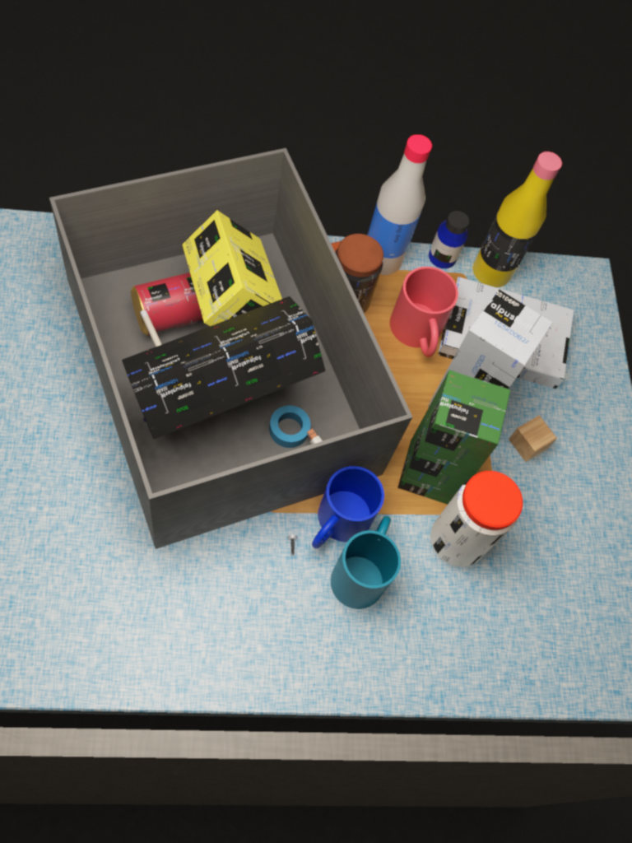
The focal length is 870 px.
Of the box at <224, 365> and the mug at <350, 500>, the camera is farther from the mug.
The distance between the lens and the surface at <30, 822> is 146 cm.
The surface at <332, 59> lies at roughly 232 cm from the camera.
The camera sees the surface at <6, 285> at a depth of 117 cm.
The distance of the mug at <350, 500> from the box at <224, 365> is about 26 cm.
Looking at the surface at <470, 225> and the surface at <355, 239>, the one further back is the surface at <470, 225>.
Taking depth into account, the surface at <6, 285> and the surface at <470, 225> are 128 cm apart.
